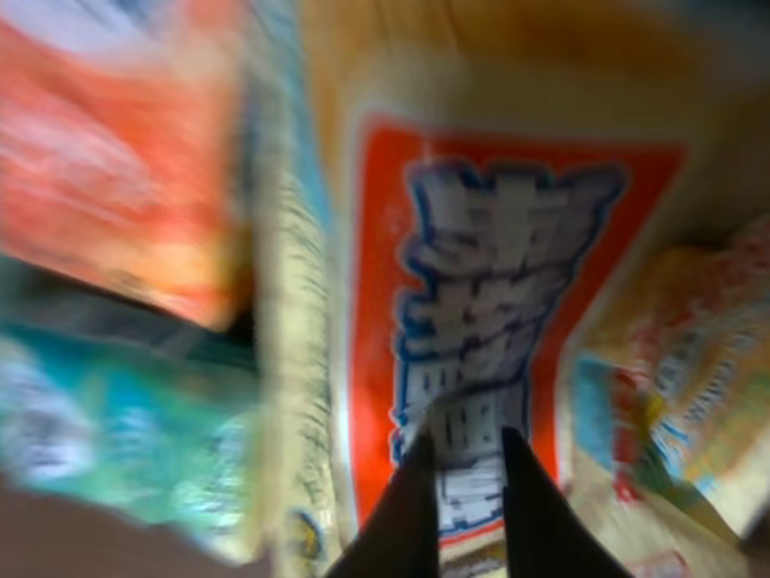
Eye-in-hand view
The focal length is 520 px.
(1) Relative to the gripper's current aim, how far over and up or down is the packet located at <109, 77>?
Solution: Left by 57 mm / up by 67 mm
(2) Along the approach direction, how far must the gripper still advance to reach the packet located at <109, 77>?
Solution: 20 mm
